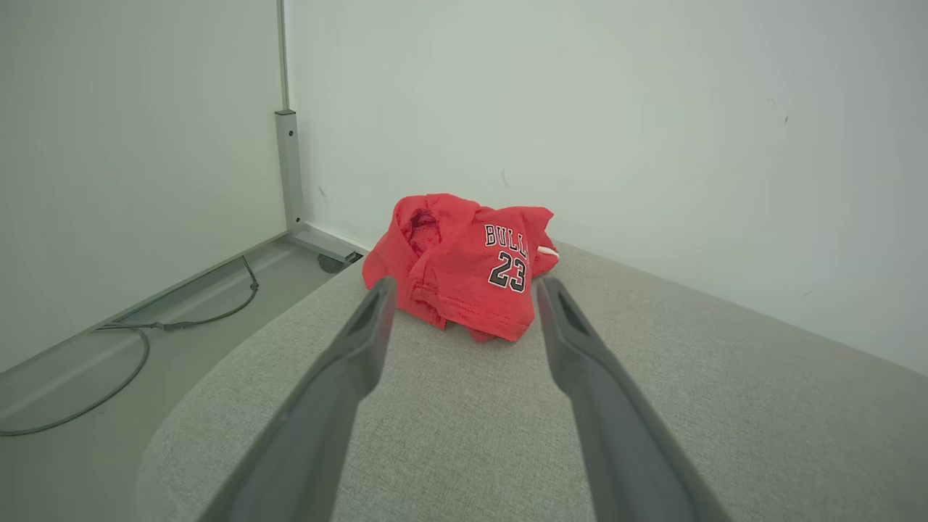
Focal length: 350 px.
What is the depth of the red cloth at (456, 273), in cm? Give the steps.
Real size ≈ 11.7 cm
Endpoints: (439, 328), (478, 205)
Size in the image = √((478 − 439)² + (328 − 205)²) = 129 px
Distance from the camera = focal length × real size / size in the image = 350 × 11.7 / 129 = 31.7 cm
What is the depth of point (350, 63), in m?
0.713
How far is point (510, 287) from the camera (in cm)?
30.2
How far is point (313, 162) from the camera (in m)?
0.868
